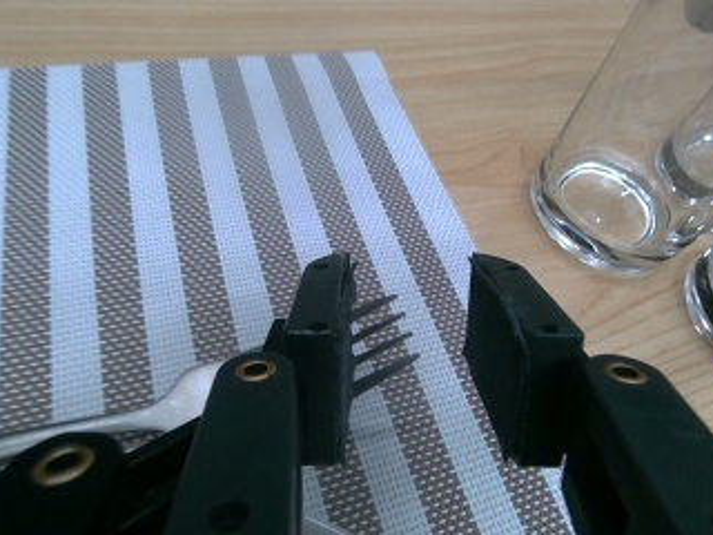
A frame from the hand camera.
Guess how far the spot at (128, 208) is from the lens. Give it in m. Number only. 0.150
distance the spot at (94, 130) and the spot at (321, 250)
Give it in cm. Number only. 8.9
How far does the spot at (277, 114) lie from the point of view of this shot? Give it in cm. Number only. 18.3
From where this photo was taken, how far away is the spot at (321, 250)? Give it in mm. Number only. 153
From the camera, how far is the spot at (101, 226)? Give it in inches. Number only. 5.7
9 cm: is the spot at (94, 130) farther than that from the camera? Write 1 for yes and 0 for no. 1
